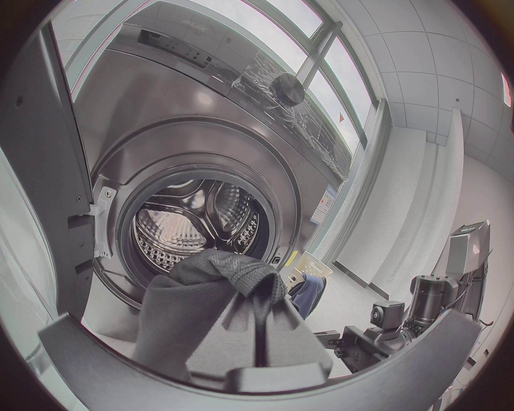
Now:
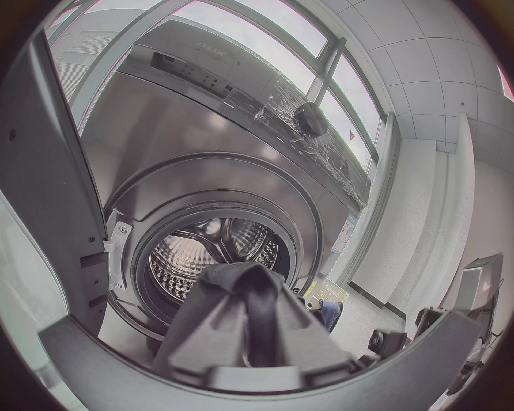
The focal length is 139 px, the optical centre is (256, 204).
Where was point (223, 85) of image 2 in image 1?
[205, 57]
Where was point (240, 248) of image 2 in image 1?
[225, 223]
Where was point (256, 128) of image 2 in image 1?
[233, 94]
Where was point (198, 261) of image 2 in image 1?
[185, 237]
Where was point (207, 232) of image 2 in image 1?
[192, 206]
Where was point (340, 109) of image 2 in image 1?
[331, 91]
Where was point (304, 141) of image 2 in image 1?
[280, 108]
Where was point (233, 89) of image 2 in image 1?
[213, 60]
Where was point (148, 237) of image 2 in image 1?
[131, 199]
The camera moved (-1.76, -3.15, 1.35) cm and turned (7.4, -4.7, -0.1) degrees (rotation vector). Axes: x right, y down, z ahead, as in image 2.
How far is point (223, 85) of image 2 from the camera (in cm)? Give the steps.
In image 1: (205, 57)
Lens distortion: too large to triangulate
Depth by eye ≈ 13.9 cm
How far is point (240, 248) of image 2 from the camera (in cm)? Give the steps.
In image 1: (225, 223)
Lens distortion: small
Corrected for the turn = (225, 223) rotated by (-7.4, 4.7, 0.1) degrees = (236, 241)
Shift in y = 241 − 248 = -7 px, too small to triangulate
Depth by eye ≈ 56.6 cm
